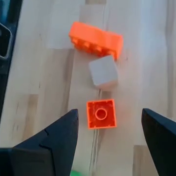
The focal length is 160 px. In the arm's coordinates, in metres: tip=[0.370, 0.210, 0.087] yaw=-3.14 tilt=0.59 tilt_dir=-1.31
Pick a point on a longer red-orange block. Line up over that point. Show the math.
Longer red-orange block: at (96, 40)
Spot straight below the gripper: (116, 117)
Offset right in the image ≈ -0.021 m
Offset up in the image ≈ 0.089 m
Image right, in the arm's axes = (cos(yaw), sin(yaw)) = (cos(-3.14), sin(-3.14)) = (-1.000, -0.002)
Image up, in the arm's axes = (-sin(yaw), cos(yaw)) = (0.002, -1.000)
Move = offset right * image right + offset up * image up = -0.021 * (-1.000, -0.002) + 0.089 * (0.002, -1.000) = (0.021, -0.089) m
New position = tip + move = (0.370, 0.210) + (0.021, -0.089) = (0.391, 0.121) m
Distance to move = sqrt(0.021^2 + (-0.089)^2) = 0.091 m
Lined up before the move (within 0.02 m)? 0.091 >= 0.02, so no
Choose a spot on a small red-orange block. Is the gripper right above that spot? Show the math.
Small red-orange block: at (101, 114)
Spot straight below the gripper: (116, 117)
Offset right in the image ≈ -0.018 m
Offset up in the image ≈ 0.004 m
Image right, in the arm's axes = (cos(yaw), sin(yaw)) = (cos(-3.14), sin(-3.14)) = (-1.000, -0.002)
Image up, in the arm's axes = (-sin(yaw), cos(yaw)) = (0.002, -1.000)
Move = offset right * image right + offset up * image up = -0.018 * (-1.000, -0.002) + 0.004 * (0.002, -1.000) = (0.018, -0.004) m
New position = tip + move = (0.370, 0.210) + (0.018, -0.004) = (0.388, 0.206) m
Distance to move = sqrt(0.018^2 + (-0.004)^2) = 0.018 m
Lined up (within 0.02 m)? 0.018 < 0.02, so yes
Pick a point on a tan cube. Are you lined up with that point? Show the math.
Tan cube: at (102, 73)
Spot straight below the gripper: (116, 117)
Offset right in the image ≈ -0.014 m
Offset up in the image ≈ 0.049 m
Image right, in the arm's axes = (cos(yaw), sin(yaw)) = (cos(-3.14), sin(-3.14)) = (-1.000, -0.002)
Image up, in the arm's axes = (-sin(yaw), cos(yaw)) = (0.002, -1.000)
Move = offset right * image right + offset up * image up = -0.014 * (-1.000, -0.002) + 0.049 * (0.002, -1.000) = (0.014, -0.049) m
New position = tip + move = (0.370, 0.210) + (0.014, -0.049) = (0.384, 0.161) m
Distance to move = sqrt(0.014^2 + (-0.049)^2) = 0.051 m
Lined up (within 0.02 m)? 0.051 >= 0.02, so no
